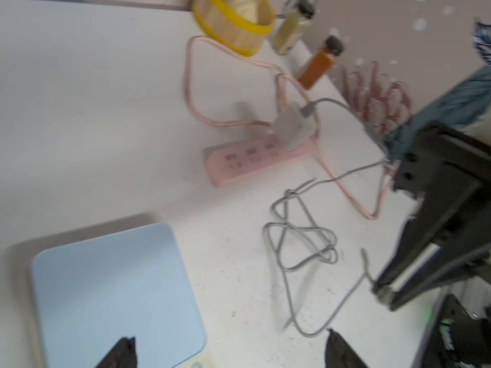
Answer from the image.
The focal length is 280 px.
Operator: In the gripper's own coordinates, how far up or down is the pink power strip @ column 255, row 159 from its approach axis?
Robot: down by 0.060 meters
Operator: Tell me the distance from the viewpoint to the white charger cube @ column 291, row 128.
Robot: 0.437 meters
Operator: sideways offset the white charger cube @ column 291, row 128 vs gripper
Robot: right by 0.104 meters
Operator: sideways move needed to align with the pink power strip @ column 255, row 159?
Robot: right by 0.045 meters
